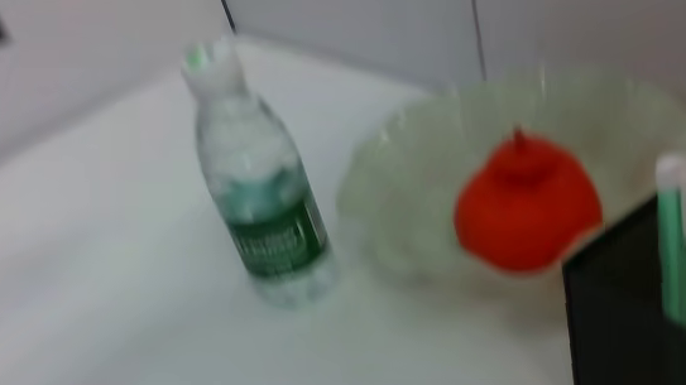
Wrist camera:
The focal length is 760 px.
To set a cup down as far from the pen holder near (637, 365) as possible, which side of the image should it go on, left or right?
(1) right
(2) left
2
Viewed in portrait after an anticlockwise quarter-turn, does the pen holder near (637, 365) lie toward the bottom or top?
(1) bottom
(2) top
2
